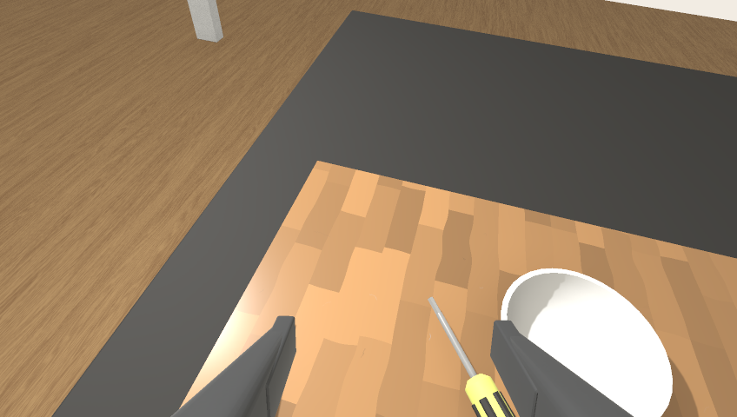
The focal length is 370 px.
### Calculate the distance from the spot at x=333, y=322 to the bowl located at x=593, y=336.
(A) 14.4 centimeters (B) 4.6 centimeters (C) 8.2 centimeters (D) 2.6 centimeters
(A) 14.4 centimeters

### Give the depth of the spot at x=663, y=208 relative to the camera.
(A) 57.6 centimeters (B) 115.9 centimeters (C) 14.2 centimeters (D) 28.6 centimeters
(D) 28.6 centimeters

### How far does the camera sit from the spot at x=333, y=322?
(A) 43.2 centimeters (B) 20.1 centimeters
(B) 20.1 centimeters

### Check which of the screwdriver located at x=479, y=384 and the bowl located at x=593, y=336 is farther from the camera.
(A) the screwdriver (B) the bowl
(B) the bowl

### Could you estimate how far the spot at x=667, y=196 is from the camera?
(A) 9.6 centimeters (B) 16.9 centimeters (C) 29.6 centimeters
(C) 29.6 centimeters

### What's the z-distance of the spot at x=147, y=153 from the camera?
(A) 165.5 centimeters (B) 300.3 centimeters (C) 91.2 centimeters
(A) 165.5 centimeters

